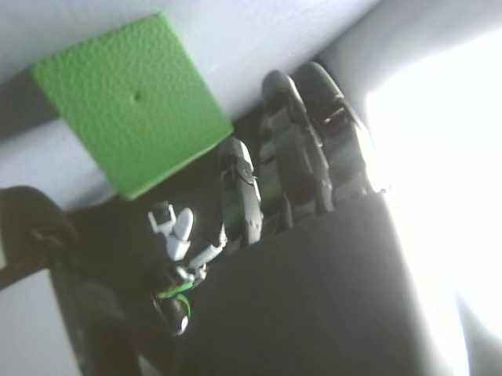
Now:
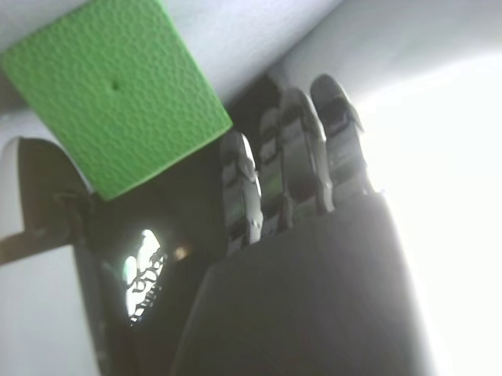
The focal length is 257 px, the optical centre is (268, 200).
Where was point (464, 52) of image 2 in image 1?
[487, 28]
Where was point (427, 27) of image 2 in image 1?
[457, 11]
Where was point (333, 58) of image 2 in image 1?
[380, 40]
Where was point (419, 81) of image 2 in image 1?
[451, 53]
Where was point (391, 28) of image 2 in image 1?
[429, 13]
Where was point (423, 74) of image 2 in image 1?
[455, 48]
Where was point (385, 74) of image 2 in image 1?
[424, 50]
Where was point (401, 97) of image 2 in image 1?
[438, 68]
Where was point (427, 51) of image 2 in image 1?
[458, 29]
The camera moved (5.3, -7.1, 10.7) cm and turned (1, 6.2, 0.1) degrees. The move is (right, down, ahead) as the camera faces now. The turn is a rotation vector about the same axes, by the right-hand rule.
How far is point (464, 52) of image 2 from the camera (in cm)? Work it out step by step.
In image 1: (487, 28)
Lens distortion: too large to triangulate
Depth ≈ 24.8 cm
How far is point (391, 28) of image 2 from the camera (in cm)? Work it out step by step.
In image 1: (429, 13)
Lens distortion: small
Corrected for the turn = (429, 13) rotated by (-1, -6.2, -0.1) degrees = (391, 30)
Parallax in y = 30 - 28 = 2 px, too small to triangulate
Depth ≈ 27.8 cm
